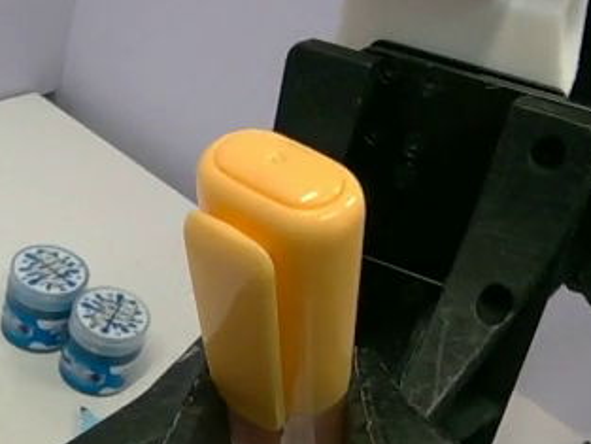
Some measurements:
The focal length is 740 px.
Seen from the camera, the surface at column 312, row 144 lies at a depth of 17 cm.
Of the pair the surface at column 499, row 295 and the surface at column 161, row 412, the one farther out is the surface at column 499, row 295.
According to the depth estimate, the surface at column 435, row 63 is 18 cm from the camera.
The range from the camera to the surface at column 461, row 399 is 17 cm.
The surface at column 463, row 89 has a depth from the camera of 17 cm.
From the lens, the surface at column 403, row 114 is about 17 cm away.
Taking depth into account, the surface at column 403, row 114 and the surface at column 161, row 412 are 10 cm apart.
